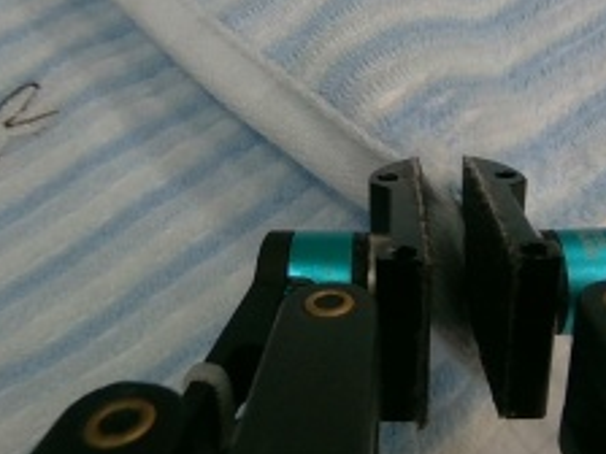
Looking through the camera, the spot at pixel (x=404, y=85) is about 0.130 meters away.
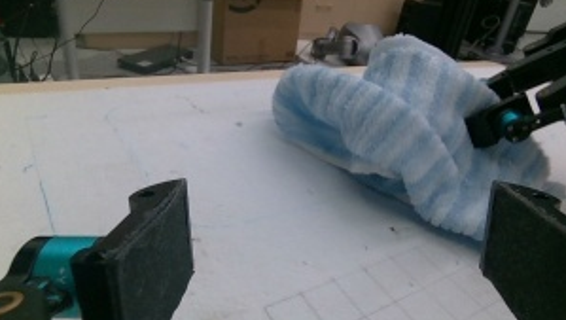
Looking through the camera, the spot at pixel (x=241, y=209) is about 0.239 meters away.
